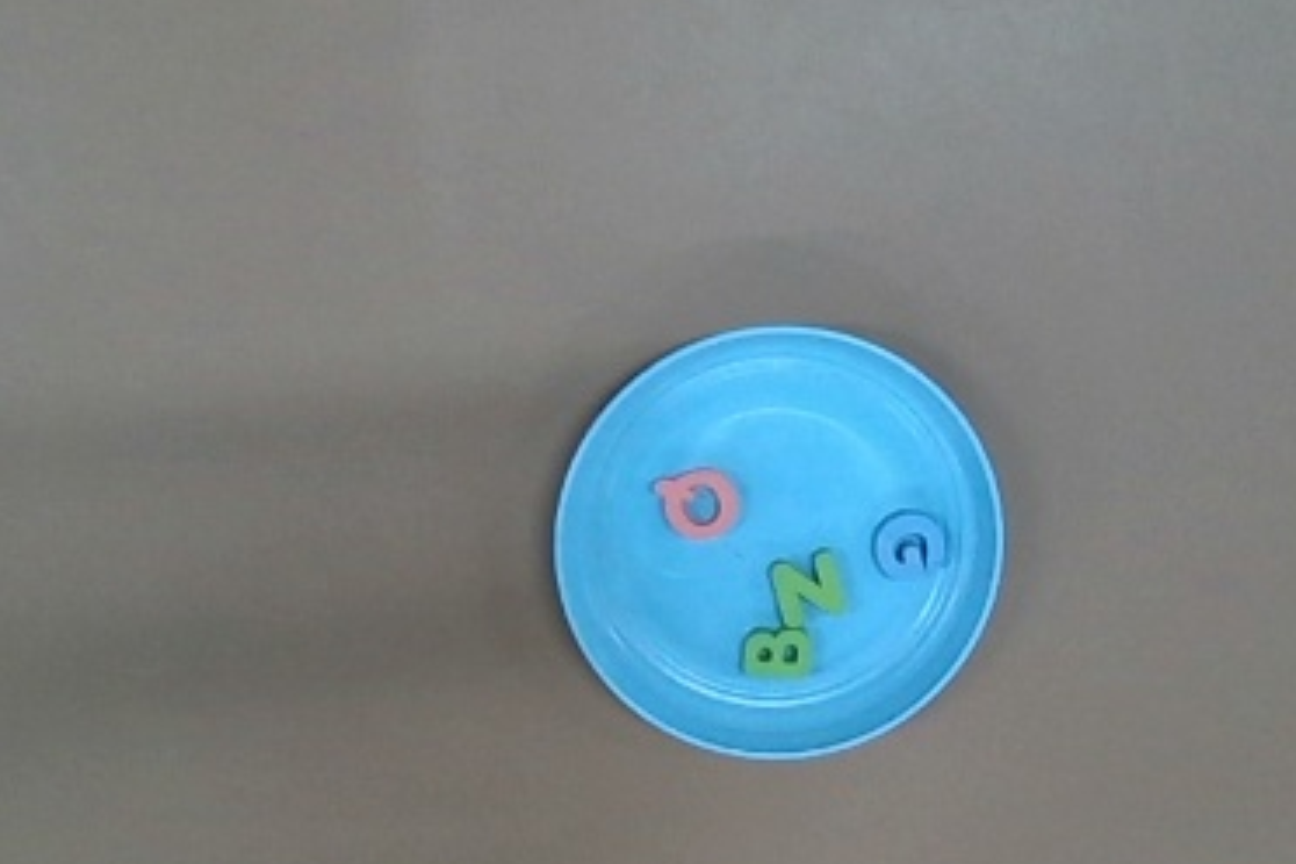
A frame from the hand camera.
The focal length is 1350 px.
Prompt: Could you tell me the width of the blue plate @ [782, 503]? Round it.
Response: roughly 20 centimeters

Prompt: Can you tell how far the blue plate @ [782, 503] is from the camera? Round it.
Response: roughly 61 centimeters

